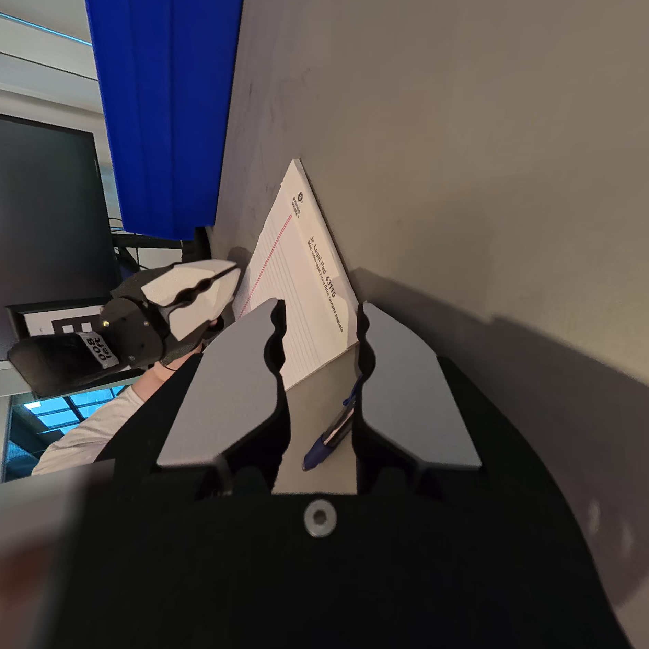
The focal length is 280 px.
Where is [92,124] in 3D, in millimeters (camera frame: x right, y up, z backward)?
(-1651, 1433, -1966)

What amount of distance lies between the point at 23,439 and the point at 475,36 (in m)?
5.751

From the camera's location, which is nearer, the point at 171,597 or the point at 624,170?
the point at 171,597

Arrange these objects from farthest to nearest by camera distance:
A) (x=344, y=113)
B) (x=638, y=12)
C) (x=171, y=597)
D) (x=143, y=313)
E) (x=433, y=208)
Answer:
(x=143, y=313), (x=344, y=113), (x=433, y=208), (x=638, y=12), (x=171, y=597)

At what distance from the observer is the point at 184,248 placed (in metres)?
0.478

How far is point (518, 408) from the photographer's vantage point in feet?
0.299

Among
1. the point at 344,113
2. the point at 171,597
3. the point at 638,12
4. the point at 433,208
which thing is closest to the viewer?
the point at 171,597

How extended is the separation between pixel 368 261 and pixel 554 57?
0.086 m

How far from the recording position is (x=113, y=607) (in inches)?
1.52

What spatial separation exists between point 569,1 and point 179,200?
1.135ft

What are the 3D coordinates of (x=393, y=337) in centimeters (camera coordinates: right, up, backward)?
(2.5, -0.4, -10.1)

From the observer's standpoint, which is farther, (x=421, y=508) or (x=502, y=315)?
(x=502, y=315)

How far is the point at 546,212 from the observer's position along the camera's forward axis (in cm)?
7.9

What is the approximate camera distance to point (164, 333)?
27.7cm

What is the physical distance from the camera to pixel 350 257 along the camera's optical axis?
0.152 m

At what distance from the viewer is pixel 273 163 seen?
0.698 ft

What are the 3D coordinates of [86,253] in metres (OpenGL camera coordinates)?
(-1.375, 0.419, -1.592)

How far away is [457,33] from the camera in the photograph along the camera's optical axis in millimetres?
92

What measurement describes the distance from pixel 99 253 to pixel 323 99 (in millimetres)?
2001

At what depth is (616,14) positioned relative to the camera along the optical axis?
0.064 metres

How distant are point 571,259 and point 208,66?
1.023ft

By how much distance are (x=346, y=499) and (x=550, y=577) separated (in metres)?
0.035

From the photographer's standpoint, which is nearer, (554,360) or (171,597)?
(171,597)
